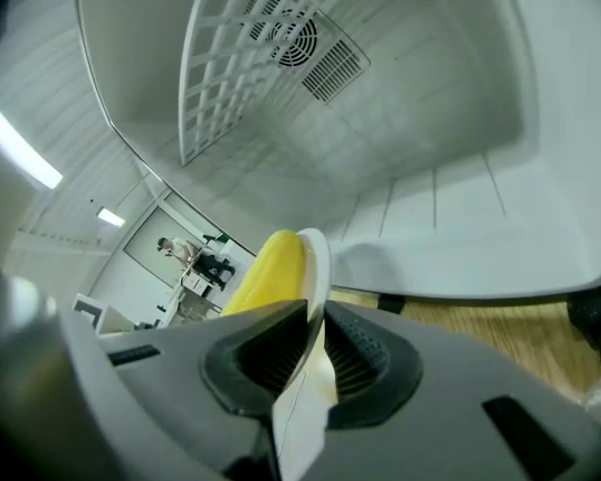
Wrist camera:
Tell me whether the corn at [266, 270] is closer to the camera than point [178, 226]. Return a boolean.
True
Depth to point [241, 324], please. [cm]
~7.5cm
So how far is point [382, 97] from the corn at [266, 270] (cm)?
~25.2cm
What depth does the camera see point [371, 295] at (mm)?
~183mm
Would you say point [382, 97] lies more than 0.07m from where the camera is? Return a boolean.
True
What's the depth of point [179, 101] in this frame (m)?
~0.109m
